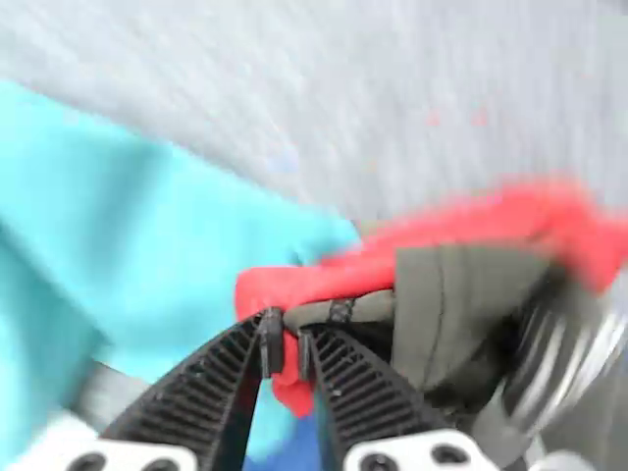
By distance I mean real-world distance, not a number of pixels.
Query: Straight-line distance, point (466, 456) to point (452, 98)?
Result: 20.8 centimetres
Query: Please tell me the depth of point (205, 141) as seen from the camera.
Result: 23.2 centimetres
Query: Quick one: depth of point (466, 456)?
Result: 7.2 centimetres
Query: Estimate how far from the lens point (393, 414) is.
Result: 8.5 centimetres
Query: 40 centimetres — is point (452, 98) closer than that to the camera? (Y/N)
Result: Y
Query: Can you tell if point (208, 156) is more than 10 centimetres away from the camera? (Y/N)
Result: Y
